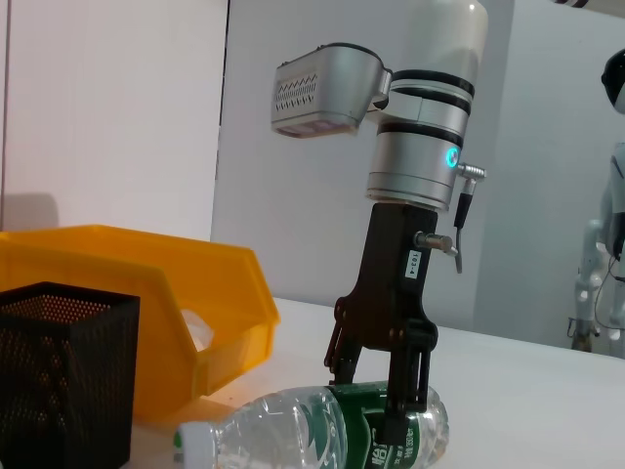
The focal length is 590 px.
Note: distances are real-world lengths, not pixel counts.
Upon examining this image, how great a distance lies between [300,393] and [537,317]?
249.8 centimetres

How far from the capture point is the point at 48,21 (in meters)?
0.554

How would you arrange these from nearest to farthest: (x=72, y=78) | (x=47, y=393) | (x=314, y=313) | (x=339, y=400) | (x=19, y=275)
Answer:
(x=47, y=393), (x=339, y=400), (x=19, y=275), (x=72, y=78), (x=314, y=313)

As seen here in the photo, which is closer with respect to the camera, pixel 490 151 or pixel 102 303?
pixel 102 303

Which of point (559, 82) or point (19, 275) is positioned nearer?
point (19, 275)

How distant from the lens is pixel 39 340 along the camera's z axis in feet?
1.035

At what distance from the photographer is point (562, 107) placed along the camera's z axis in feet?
8.320

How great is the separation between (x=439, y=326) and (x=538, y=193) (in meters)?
1.995

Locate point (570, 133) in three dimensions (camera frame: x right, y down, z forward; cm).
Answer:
(111.8, -43.9, 254.1)

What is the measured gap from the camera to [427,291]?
0.844 meters

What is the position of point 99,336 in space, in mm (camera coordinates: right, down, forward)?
(-116, 56, 335)

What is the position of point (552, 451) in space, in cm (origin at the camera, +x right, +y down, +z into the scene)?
(18.9, 16.5, 46.2)

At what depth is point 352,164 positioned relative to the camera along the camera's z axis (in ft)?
2.794

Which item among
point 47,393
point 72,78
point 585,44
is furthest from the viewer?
point 585,44

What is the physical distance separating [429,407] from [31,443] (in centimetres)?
24.1

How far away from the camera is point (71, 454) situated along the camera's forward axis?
326mm

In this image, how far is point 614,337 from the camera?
1.690 m

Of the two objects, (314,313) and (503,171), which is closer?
(314,313)

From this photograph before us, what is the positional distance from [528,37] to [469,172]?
243.0 centimetres

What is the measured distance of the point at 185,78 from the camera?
0.788m

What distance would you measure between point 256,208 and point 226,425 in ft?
1.849

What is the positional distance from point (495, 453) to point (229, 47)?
67.1 centimetres

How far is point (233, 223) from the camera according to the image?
35.45 inches
